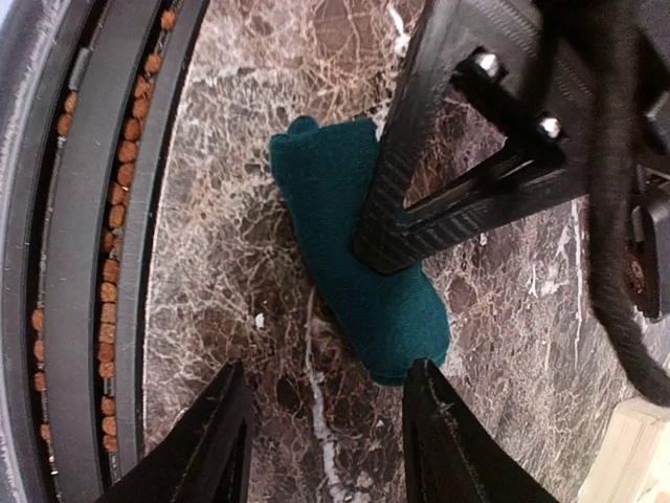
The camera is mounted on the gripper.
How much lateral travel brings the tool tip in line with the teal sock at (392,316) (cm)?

2.0 to the right

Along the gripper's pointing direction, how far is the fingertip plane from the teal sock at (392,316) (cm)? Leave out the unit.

3.2

